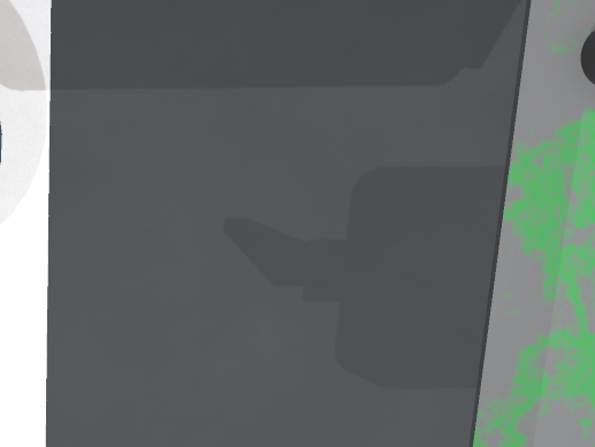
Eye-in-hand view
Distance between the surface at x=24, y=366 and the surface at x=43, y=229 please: 1.8in
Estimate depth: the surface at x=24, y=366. 9.1in
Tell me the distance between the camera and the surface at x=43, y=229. 8.7in
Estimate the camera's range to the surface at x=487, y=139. 8.4in
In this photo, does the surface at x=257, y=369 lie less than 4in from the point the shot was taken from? Nope
